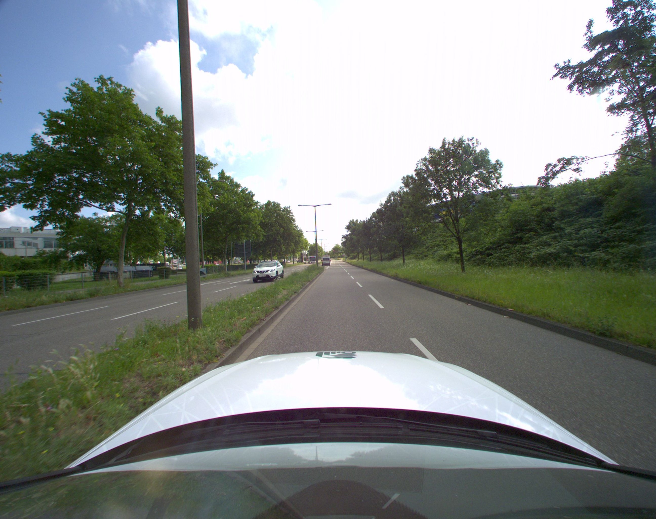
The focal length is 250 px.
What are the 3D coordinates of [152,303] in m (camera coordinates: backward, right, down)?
(-10.11, -7.43, 1.86)

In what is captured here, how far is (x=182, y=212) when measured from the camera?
69.9ft

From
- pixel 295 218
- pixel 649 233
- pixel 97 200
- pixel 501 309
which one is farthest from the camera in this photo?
pixel 295 218

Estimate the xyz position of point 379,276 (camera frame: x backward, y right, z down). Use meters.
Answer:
(-21.29, 4.05, 1.58)

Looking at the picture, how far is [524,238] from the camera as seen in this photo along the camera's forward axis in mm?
17575

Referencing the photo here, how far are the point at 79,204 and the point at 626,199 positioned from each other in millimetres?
29499

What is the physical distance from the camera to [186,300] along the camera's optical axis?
34.5 feet

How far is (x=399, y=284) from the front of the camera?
14.8 metres

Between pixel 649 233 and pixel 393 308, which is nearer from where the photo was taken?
pixel 393 308

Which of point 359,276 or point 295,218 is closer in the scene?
point 359,276

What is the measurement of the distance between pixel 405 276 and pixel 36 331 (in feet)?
53.7

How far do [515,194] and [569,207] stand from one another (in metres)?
9.17

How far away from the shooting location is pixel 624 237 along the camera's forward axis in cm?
1101

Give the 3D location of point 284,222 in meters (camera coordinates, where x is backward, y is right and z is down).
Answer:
(-54.68, -10.73, -7.87)

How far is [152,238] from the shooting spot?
2023 cm

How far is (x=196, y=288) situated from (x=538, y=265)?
20650mm

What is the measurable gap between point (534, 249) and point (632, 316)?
40.6 ft

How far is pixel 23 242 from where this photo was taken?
58.6 meters

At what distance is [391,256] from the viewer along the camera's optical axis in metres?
50.8

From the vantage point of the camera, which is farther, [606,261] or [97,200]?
[97,200]

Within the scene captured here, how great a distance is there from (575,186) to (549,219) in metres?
5.17

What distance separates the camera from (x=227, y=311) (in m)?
5.55

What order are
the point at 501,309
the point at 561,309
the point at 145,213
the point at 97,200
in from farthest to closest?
the point at 145,213
the point at 97,200
the point at 501,309
the point at 561,309
